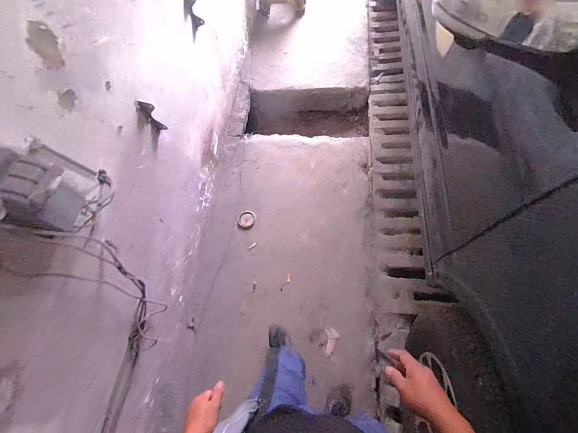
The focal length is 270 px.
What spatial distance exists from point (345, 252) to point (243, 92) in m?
1.473

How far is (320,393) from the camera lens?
114.9 cm

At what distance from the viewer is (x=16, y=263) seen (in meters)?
0.602

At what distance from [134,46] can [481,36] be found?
1.034 meters

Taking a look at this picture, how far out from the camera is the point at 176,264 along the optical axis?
126.3cm

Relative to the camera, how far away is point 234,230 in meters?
1.539

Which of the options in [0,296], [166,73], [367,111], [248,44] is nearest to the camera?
[0,296]

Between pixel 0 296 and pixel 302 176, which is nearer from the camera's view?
pixel 0 296

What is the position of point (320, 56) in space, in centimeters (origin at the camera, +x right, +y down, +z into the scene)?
(26.7, -133.8, 223.0)

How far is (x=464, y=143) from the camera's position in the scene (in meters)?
0.819

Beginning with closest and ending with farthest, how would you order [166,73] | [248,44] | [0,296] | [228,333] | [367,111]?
1. [0,296]
2. [166,73]
3. [228,333]
4. [367,111]
5. [248,44]

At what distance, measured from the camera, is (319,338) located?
128.2cm

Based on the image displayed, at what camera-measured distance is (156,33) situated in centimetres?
106.8

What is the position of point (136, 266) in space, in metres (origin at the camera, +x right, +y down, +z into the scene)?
(-0.583, 0.193, 1.024)

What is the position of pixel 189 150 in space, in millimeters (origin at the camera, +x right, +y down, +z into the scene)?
(-492, -326, 1321)

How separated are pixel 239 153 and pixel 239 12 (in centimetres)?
115.6

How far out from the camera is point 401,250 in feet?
4.693

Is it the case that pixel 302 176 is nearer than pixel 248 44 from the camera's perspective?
Yes

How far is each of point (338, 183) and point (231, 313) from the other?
3.105ft

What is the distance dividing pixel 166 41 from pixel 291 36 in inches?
60.83

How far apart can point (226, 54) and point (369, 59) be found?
1150mm

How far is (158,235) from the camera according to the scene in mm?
1152

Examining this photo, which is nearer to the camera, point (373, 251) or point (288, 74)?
point (373, 251)
